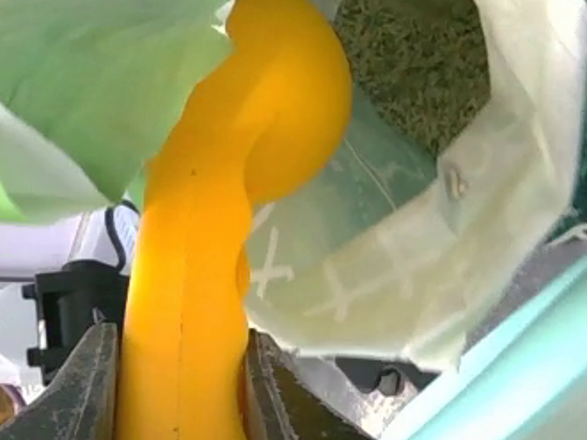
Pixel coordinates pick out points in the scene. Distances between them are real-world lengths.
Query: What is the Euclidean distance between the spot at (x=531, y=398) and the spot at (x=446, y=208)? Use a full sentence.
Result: As the crow flies, the spot at (x=531, y=398) to the spot at (x=446, y=208) is 61 mm.
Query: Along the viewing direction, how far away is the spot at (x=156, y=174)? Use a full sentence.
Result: In this image, the depth of the spot at (x=156, y=174) is roughly 161 mm.
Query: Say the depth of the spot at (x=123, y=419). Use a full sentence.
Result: Measured from the camera, the spot at (x=123, y=419) is 117 mm away.
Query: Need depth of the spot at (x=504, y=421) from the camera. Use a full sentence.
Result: In this image, the depth of the spot at (x=504, y=421) is roughly 218 mm.
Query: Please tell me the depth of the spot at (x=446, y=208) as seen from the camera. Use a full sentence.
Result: The spot at (x=446, y=208) is at a depth of 183 mm.
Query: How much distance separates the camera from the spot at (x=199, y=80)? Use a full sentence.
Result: Along the camera's viewing axis, the spot at (x=199, y=80) is 163 mm out.
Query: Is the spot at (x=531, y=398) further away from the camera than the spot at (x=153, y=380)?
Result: yes
